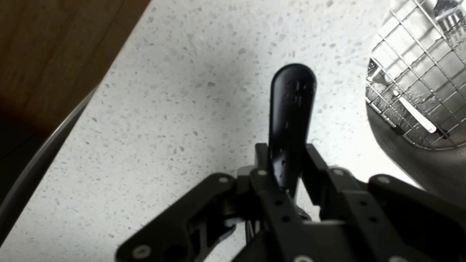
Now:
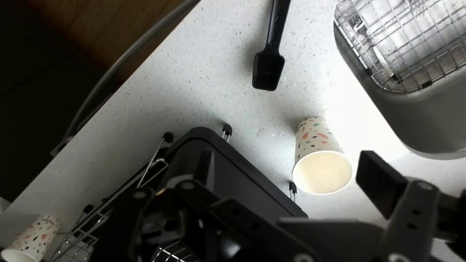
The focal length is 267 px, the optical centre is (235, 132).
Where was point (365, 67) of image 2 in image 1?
[393, 125]
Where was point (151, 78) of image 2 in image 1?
[42, 238]
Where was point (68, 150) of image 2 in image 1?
out of view
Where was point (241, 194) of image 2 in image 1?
out of view
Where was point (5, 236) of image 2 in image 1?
out of view
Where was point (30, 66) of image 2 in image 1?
out of view
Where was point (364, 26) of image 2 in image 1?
[381, 72]
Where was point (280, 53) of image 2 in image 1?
hidden
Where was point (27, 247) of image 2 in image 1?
out of view
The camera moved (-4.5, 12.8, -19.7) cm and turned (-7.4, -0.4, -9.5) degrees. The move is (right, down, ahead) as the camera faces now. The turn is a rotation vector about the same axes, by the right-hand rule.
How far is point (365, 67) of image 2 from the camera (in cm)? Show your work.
In image 1: (393, 125)
Lens distortion: small
With the camera's turn undone = (393, 125) rotated by (7.4, 0.4, 9.5) degrees = (398, 117)
Shift in y = 117 - 67 = 50 px
Pixels from centre = 117 - 132 = -15 px
Depth = (focal length * move down - pixels from centre * move ahead) / shift = (267 * 12.8 - (-15) * (-19.7)) / 50 = (3417.6 - 295.5) / 50 = 3122.1 / 50 = 62.4 cm
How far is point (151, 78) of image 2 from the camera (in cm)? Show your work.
In image 1: (42, 238)
Lens distortion: small
With the camera's turn undone = (42, 238) rotated by (7.4, 0.4, 9.5) degrees = (40, 168)
Shift in x = 40 - 151 = -111 px
Pixels from centre = 40 - 235 = -195 px
Depth = (focal length * move right - pixels from centre * move ahead) / shift = (267 * (-4.5) - (-195) * (-19.7)) / (-111) = (-1201.5 - 3841.5) / (-111) = -5043 / (-111) = 45.4 cm
